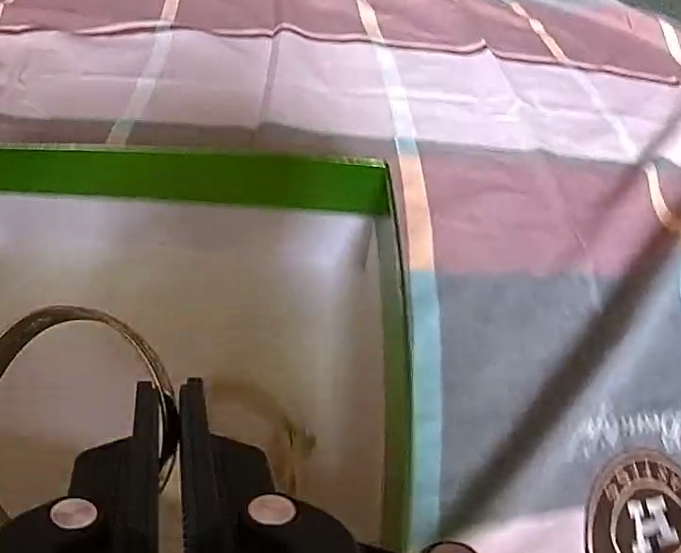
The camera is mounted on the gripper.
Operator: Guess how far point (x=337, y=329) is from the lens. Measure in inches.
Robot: ~11.7 inches
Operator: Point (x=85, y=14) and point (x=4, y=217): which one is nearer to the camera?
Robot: point (x=4, y=217)
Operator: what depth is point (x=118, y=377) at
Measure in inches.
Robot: ~10.3 inches
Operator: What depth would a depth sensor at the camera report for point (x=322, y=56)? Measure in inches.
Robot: ~19.0 inches
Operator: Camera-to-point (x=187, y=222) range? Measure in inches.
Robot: ~11.8 inches
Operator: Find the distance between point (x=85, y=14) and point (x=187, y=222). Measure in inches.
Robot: ~14.5 inches
